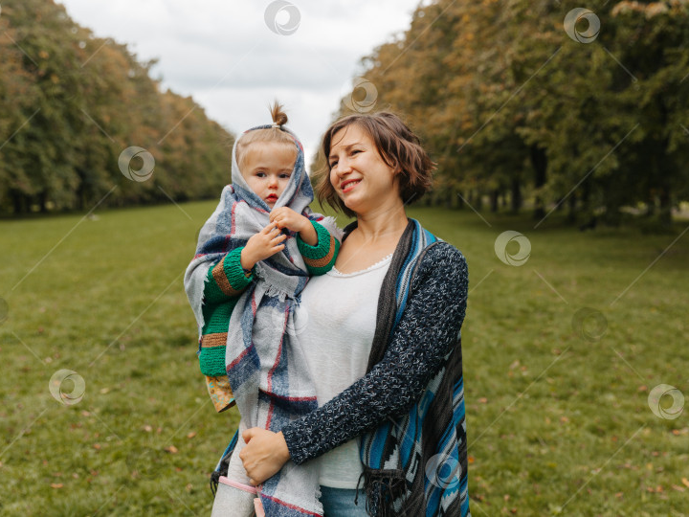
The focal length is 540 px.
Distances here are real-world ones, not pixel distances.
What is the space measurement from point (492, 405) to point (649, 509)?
1.76m

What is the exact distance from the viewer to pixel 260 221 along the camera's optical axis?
1726mm

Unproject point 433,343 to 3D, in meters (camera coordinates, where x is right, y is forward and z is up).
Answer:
(0.24, 1.48, -0.23)

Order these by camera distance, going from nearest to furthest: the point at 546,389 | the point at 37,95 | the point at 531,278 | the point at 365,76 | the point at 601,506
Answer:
1. the point at 601,506
2. the point at 546,389
3. the point at 531,278
4. the point at 37,95
5. the point at 365,76

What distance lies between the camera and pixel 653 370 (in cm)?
629

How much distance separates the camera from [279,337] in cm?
159

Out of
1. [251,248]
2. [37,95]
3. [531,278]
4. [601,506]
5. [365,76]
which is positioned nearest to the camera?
[251,248]

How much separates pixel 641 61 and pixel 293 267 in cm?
1371

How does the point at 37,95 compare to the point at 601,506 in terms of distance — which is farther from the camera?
the point at 37,95

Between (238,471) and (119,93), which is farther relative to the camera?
(119,93)

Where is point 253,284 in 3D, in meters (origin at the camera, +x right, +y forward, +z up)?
(-0.28, 1.67, -0.08)

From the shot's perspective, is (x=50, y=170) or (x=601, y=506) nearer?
(x=601, y=506)

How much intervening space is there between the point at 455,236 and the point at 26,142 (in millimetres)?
25211

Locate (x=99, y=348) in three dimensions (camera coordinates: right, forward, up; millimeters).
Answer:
(-3100, 6801, -1130)

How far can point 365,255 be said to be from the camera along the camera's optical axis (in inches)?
68.0

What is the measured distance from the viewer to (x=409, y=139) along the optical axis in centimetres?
174

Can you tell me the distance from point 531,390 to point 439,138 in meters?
17.0

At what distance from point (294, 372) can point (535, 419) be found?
413cm

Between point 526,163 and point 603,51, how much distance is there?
18.0 m

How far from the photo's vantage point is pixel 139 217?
32969mm

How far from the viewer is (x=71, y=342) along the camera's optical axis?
7.01 m

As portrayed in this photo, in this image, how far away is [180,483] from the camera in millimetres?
4043

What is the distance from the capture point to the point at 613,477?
4156mm
